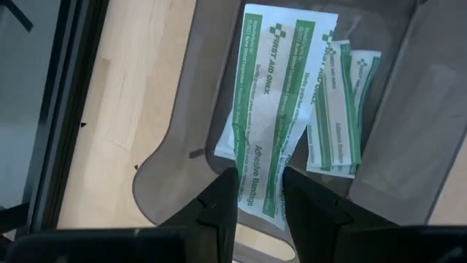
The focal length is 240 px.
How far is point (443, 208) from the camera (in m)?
0.16
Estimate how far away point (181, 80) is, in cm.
20.0
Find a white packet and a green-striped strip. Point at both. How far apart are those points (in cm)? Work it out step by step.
White packet: at (286, 33), depth ≈ 8.4 cm
Green-striped strip: at (303, 25), depth ≈ 8.1 cm
Offset in the image plane ≈ 0.6 cm
Depth offset = 8.4 - 8.1 = 0.3 cm
Distance = √(offset in the image plane² + depth offset²) = √(0.6² + 0.3²) = 0.7 cm
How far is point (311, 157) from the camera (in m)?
0.17
